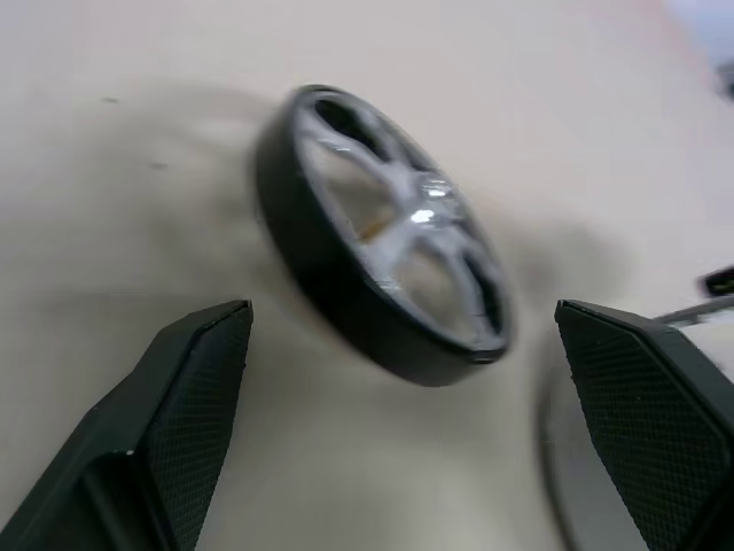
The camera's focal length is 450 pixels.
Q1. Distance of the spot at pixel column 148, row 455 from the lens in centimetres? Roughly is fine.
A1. 6

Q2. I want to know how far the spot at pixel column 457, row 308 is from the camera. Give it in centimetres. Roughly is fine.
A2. 15

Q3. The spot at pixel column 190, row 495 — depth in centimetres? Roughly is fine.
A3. 7

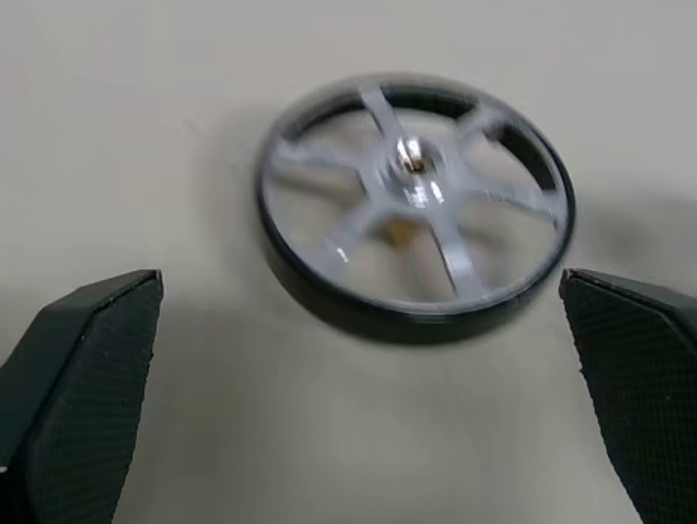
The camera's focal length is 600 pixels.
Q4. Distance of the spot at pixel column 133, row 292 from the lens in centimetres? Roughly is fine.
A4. 9

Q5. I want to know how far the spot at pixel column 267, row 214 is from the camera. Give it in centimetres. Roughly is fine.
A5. 15

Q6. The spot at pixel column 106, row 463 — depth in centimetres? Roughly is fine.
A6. 7

